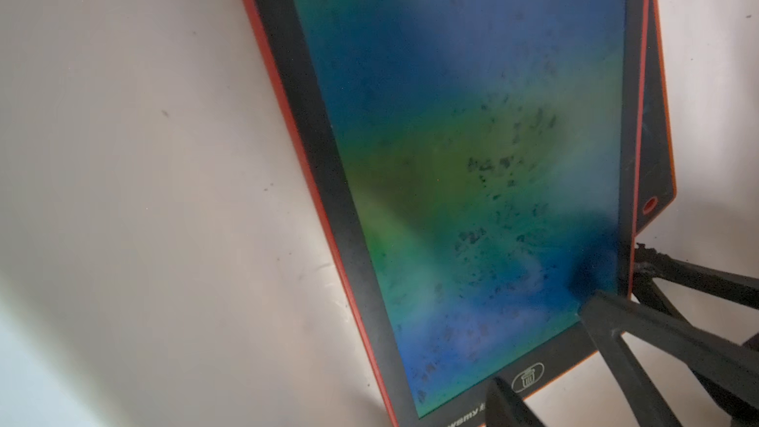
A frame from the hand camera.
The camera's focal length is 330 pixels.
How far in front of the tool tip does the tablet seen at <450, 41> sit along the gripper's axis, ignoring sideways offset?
5.0 centimetres.
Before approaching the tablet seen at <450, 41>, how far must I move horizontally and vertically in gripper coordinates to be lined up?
It's 2.2 centimetres right and 8.5 centimetres up in the gripper's frame.
